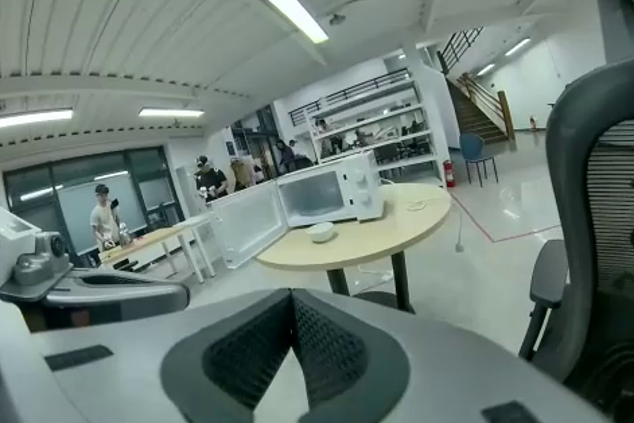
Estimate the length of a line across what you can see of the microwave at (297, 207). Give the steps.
Physical size ≈ 62.3 cm
Edges: (214, 237), (379, 179)
Size in pixels = √((379 - 214)² + (237 - 179)²) = 175 px
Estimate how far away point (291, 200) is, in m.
0.977
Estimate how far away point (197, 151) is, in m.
4.734
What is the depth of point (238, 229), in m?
0.725
